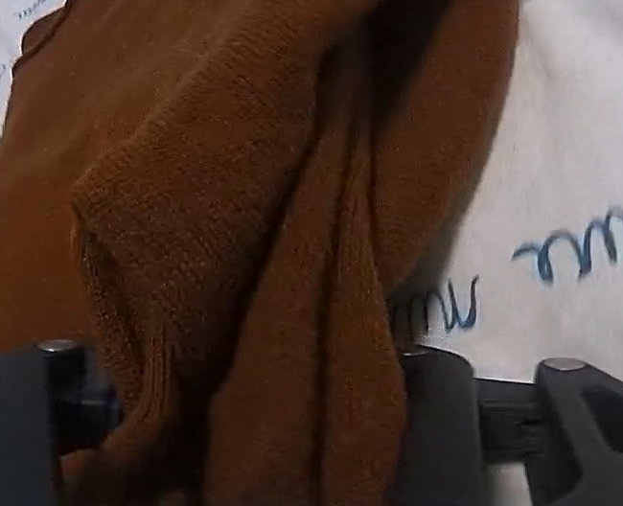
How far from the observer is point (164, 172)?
0.346 ft

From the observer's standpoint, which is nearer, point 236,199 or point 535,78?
point 236,199

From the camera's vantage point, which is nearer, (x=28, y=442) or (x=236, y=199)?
(x=28, y=442)

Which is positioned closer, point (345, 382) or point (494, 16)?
point (345, 382)

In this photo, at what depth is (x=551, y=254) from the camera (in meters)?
0.123

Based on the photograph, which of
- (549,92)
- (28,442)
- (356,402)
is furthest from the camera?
(549,92)

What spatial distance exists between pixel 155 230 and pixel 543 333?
0.067 metres

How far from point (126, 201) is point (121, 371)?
2.5 cm

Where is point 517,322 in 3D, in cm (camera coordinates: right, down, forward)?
(3.6, 1.3, 12.2)

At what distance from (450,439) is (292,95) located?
6.2cm

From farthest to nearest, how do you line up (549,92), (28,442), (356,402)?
(549,92) → (356,402) → (28,442)

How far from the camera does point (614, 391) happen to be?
3.31 inches

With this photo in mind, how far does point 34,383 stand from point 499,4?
115 mm

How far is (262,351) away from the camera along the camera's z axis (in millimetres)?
106

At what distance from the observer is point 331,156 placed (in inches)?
4.70

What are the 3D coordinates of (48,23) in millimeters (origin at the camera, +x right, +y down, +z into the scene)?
(-137, -118, 341)

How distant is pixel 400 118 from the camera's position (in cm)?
12.9

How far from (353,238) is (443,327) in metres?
0.032

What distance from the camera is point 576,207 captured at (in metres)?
0.123

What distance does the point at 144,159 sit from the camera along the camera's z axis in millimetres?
105

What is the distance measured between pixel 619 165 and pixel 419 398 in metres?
0.061

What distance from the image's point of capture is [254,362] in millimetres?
106

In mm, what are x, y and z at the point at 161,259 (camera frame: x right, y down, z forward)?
(-22, 1, 103)
